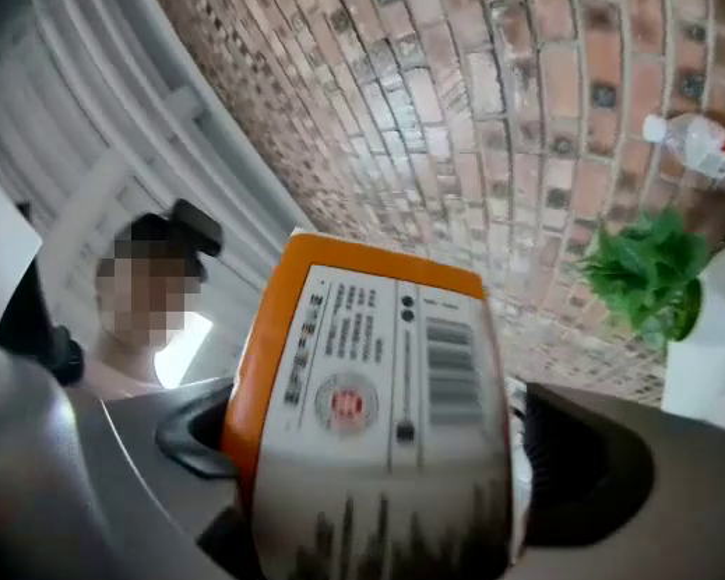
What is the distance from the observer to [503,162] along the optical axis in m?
0.335

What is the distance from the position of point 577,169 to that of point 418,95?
1.129 ft

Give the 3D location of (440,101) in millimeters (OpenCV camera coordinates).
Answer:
(141, -373, 310)

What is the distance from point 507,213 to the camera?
1.395 feet

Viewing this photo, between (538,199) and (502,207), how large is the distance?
9.4 centimetres

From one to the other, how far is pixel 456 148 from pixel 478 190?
11.9 centimetres

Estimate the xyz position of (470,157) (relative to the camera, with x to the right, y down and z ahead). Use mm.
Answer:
(229, -295, 378)

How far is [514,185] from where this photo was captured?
0.357 m

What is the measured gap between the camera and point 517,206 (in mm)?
390

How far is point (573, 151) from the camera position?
0.214 metres

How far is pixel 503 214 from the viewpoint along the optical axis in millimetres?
438

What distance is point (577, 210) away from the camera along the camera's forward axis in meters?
0.283

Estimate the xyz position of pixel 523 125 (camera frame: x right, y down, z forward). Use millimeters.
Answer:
(274, -296, 247)

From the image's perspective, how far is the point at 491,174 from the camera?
1.238ft

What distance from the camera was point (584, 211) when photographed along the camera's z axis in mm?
272
